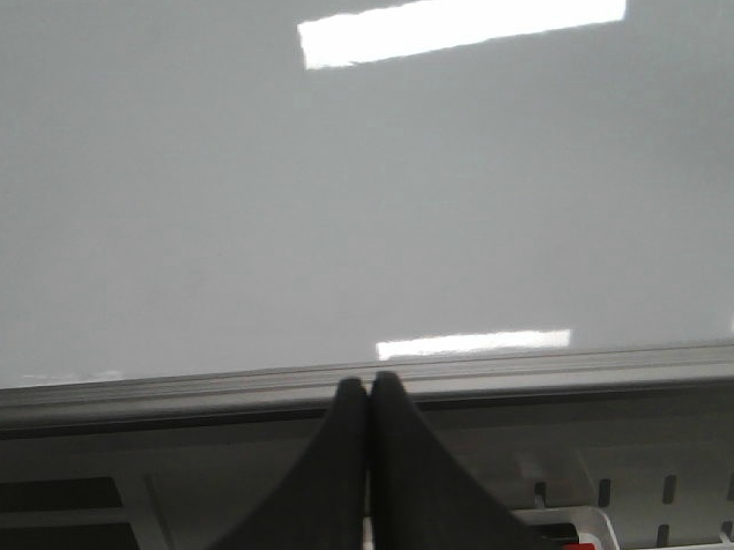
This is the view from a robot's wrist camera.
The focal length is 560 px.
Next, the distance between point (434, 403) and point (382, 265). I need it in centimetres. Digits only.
7.6

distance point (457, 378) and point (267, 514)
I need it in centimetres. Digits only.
22.5

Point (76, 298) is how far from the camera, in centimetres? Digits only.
31.4

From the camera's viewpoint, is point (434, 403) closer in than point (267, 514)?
no

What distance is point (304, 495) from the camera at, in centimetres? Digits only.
7.3

